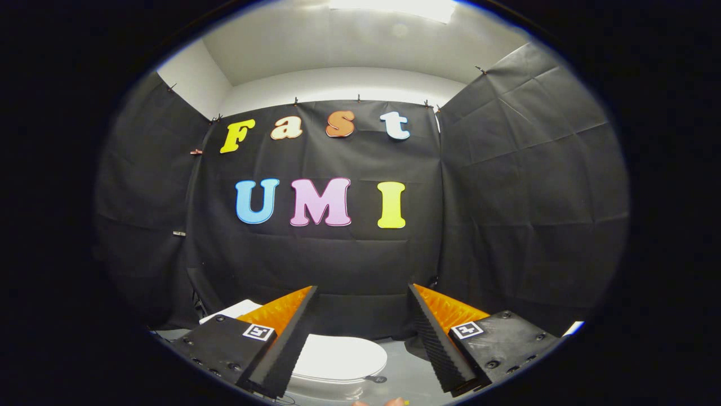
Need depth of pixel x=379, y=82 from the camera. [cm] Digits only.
124.5

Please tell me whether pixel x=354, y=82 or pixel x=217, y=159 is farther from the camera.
pixel x=354, y=82

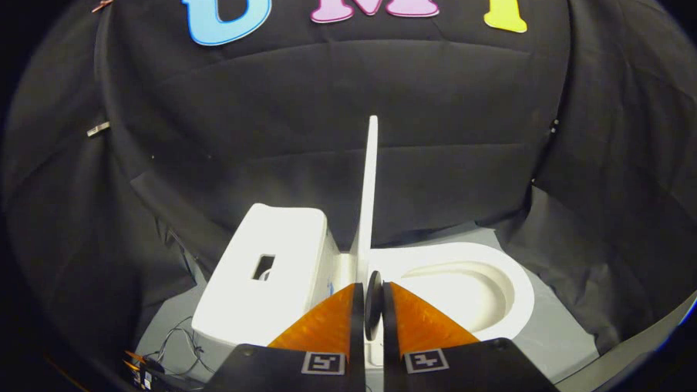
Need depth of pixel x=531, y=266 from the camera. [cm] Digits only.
107.2

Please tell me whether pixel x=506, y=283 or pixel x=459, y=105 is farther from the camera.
pixel x=459, y=105

